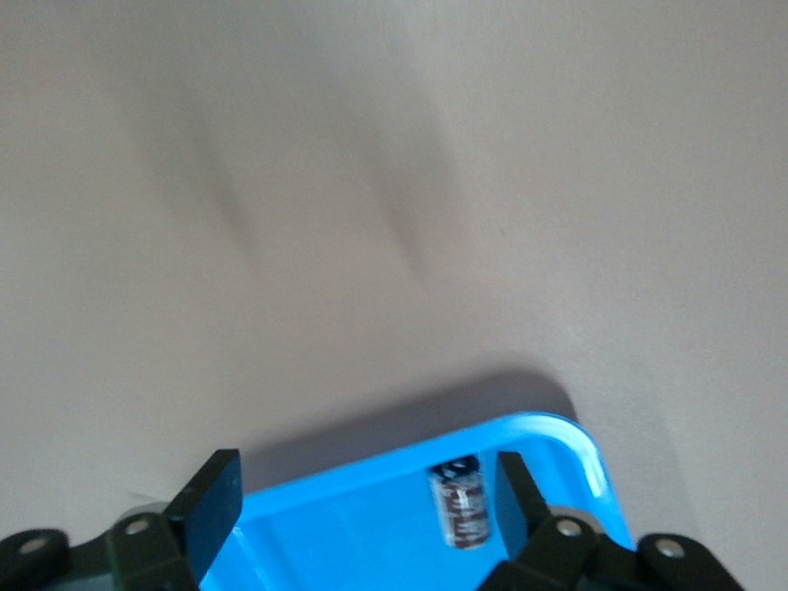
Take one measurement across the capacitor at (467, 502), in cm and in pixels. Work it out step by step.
Real span ~ 2.8 cm
Edge pixels: (437, 510), (485, 498)
Span in the image = sqrt((485 - 437)**2 + (510 - 498)**2) = 49 px
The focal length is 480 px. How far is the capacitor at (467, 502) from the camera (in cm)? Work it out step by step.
Distance = focal length * real span / span in the image = 480 * 2.8 / 49 = 27.4 cm
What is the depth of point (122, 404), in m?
0.308
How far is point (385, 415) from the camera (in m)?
0.290
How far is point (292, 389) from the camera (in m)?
0.292
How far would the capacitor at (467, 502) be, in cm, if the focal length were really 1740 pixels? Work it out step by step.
Distance = focal length * real span / span in the image = 1740 * 2.8 / 49 = 99.4 cm
